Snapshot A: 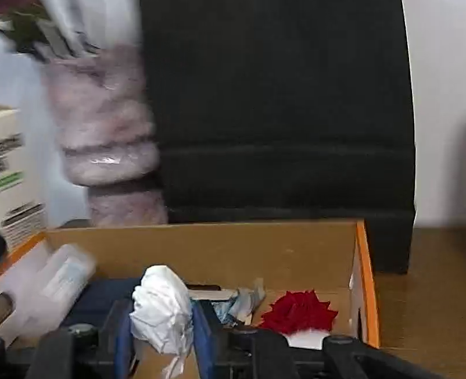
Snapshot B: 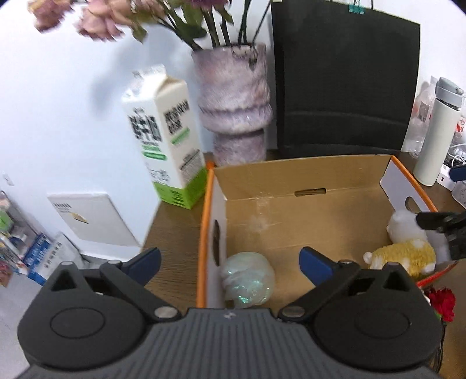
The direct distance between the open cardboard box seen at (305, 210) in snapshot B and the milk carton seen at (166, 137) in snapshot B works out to 236 mm.
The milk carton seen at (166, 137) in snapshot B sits 274 mm from the camera.
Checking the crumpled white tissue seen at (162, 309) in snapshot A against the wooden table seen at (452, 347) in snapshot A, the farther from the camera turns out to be the wooden table.
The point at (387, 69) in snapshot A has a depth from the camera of 326 mm.
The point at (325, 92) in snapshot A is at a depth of 358 mm.
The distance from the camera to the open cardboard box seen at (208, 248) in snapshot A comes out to 388 mm.
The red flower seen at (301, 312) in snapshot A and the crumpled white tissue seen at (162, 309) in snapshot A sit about 195 mm from each other.
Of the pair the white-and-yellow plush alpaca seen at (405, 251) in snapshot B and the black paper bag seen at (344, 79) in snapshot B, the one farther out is the black paper bag.
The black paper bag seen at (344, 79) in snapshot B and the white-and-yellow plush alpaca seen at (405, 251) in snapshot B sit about 269 mm from each other.
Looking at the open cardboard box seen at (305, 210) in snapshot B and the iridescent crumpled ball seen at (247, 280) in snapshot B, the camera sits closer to the iridescent crumpled ball.
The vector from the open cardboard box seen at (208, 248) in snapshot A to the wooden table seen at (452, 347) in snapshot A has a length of 230 mm.
